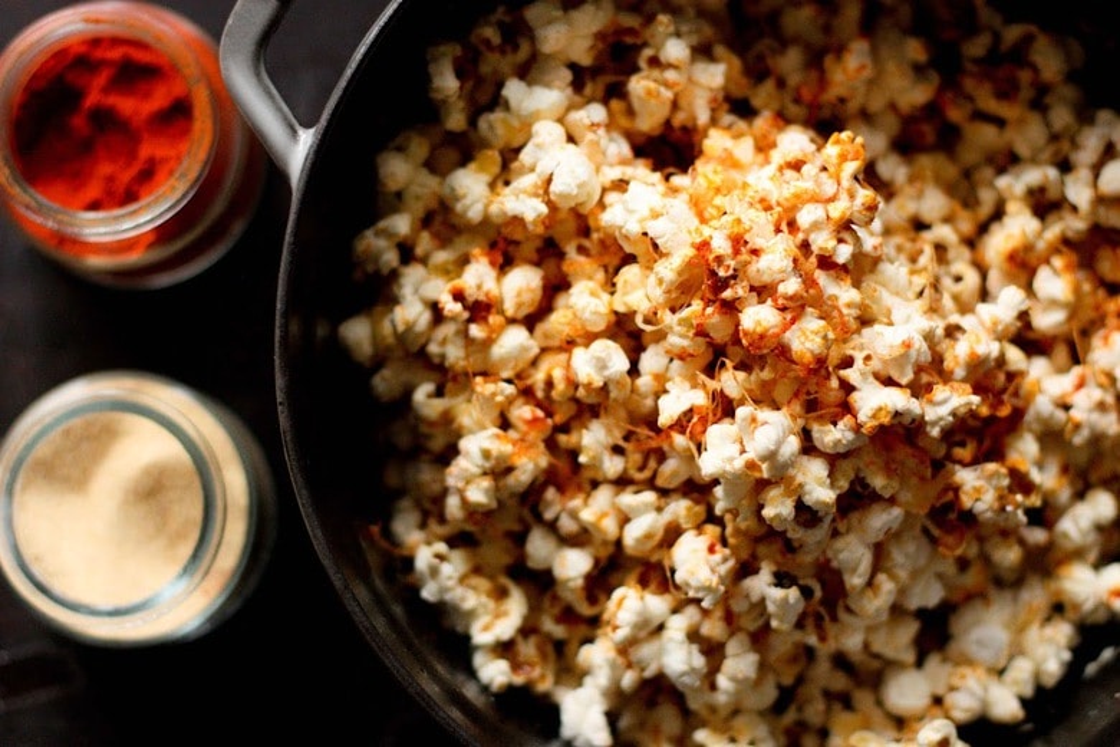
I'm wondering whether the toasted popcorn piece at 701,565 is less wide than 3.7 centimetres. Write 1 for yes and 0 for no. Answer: 1
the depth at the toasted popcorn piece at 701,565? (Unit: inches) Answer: 19.6
